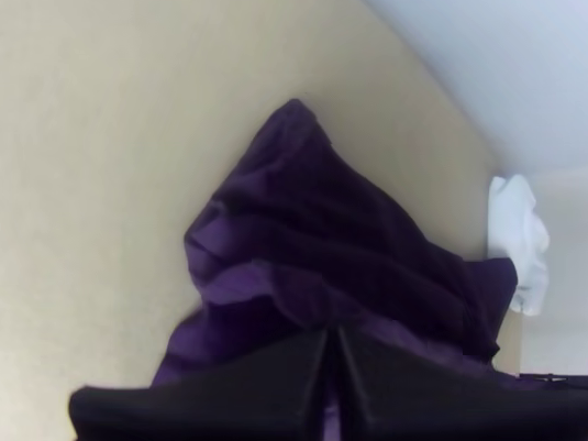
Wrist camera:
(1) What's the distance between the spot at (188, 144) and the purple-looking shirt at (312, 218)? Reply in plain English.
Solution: It's about 0.100 m.
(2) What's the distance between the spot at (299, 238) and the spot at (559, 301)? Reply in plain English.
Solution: It's about 1.987 m.
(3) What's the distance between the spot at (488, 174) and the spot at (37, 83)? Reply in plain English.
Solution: It's about 0.728 m.
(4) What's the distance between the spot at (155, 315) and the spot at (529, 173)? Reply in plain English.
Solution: It's about 1.261 m.
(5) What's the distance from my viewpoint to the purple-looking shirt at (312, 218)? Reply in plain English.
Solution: It's 0.269 m away.
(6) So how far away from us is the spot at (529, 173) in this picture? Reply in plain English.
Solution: 1.094 m.
